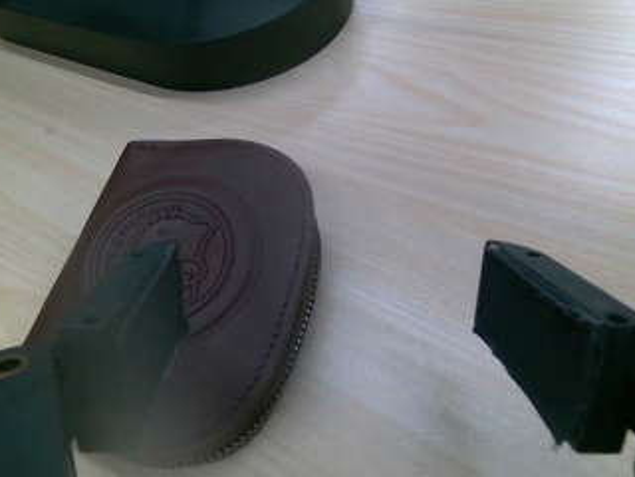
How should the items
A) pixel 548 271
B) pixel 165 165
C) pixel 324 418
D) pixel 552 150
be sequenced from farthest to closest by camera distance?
pixel 552 150
pixel 165 165
pixel 324 418
pixel 548 271

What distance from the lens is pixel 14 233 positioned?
0.190 metres

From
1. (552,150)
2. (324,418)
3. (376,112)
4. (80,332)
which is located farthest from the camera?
(376,112)

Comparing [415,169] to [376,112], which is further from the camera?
[376,112]

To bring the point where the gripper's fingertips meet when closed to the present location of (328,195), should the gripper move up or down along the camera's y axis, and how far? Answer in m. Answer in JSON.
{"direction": "up", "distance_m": 0.024}

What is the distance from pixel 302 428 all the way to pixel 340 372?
2.1 cm

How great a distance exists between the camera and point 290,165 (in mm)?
154

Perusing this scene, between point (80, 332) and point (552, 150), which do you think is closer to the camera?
point (80, 332)

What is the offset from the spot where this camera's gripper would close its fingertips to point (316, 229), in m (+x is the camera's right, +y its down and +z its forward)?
(-0.003, -0.009, 0.035)

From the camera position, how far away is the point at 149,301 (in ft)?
0.255

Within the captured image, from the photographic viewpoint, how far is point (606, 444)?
7.3 centimetres

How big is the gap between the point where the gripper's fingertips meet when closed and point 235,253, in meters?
0.040

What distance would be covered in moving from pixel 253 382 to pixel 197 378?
1.7cm

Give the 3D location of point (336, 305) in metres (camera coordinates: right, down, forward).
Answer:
(0.006, 0.024, 0.156)

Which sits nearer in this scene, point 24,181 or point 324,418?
point 324,418

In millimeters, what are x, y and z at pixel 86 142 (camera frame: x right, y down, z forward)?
(-121, -50, 217)

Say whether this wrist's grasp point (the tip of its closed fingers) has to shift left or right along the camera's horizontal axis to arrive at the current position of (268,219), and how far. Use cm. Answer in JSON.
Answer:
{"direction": "left", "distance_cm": 1.9}

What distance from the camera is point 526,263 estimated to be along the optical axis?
8.7cm

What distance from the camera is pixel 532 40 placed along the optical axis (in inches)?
8.66

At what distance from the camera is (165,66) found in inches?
8.65

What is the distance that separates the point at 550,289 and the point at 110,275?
0.264 ft

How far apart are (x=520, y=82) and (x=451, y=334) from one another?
0.130 m

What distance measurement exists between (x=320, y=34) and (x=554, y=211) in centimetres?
14.5

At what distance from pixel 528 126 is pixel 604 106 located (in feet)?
0.110

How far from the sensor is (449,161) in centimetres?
18.5

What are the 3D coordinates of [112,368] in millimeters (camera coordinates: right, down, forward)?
(-32, 20, 65)

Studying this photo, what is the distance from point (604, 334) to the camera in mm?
67
